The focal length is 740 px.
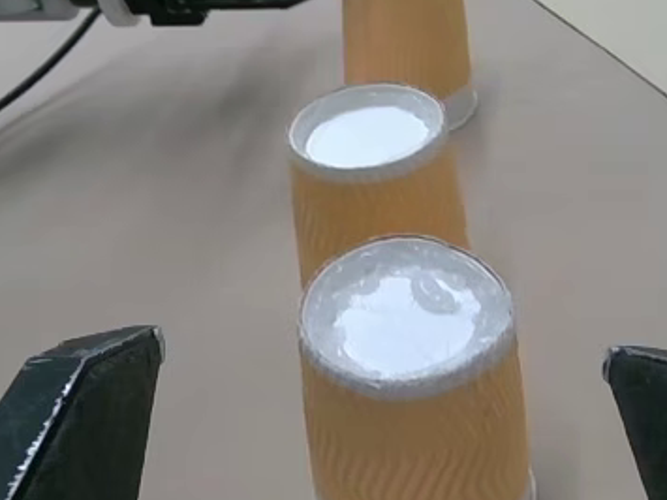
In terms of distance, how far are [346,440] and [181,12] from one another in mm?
273

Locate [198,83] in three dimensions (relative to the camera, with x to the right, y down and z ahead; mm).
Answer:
(-84, -102, 470)

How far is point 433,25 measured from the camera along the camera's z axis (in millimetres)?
362

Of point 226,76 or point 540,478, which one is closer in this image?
point 540,478

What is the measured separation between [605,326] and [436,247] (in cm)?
11.7

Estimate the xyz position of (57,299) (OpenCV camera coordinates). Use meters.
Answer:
(-0.124, 0.023, 0.333)

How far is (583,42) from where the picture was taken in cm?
44.1

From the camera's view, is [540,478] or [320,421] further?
[540,478]

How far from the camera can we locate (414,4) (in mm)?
353

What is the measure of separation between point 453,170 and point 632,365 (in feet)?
0.53

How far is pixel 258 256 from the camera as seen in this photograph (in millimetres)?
336

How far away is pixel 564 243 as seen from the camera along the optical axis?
316mm

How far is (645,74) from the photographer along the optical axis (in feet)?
1.33

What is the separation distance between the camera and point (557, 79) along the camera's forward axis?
16.32 inches

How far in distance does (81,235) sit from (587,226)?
0.24 m

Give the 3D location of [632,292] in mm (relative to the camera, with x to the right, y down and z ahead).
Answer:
(116, 17, 288)

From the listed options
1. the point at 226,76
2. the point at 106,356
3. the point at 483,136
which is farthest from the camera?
the point at 226,76

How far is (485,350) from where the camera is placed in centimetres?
16.5

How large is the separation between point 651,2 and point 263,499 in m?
0.39

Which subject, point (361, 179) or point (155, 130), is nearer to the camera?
point (361, 179)

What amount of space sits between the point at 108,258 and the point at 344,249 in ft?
0.52

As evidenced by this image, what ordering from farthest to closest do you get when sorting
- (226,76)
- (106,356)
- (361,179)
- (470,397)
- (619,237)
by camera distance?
(226,76)
(619,237)
(361,179)
(470,397)
(106,356)

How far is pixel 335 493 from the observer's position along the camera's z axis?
0.19 m
